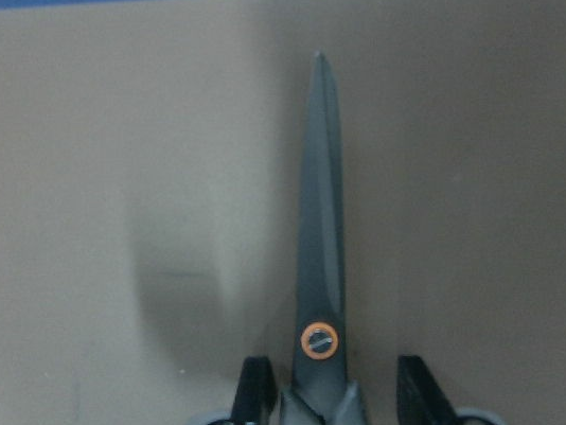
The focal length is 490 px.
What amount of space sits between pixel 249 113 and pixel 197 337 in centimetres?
7.1

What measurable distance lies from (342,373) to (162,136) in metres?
0.088

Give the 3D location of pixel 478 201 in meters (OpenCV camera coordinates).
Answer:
(0.058, -0.003, 0.144)

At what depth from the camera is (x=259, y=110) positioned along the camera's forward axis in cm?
14.5

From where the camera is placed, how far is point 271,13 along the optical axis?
141 mm

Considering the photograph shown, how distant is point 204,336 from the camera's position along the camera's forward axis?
154 millimetres

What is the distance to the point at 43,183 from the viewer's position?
151 millimetres

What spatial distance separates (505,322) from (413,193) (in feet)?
0.160

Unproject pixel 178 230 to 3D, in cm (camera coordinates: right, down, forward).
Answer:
(-3.2, 0.5, 15.0)

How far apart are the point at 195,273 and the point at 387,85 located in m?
0.081

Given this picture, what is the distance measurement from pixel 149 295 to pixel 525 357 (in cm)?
11.7

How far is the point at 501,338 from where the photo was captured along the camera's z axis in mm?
149

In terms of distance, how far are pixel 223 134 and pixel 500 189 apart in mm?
84

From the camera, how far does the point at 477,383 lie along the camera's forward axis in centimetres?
15.1

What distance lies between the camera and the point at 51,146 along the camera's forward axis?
14.9 centimetres

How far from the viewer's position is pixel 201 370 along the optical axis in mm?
155

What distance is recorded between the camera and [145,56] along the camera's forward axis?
0.475 feet

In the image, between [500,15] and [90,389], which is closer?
[500,15]

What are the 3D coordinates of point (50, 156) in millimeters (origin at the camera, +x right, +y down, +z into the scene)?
(-70, -17, 150)
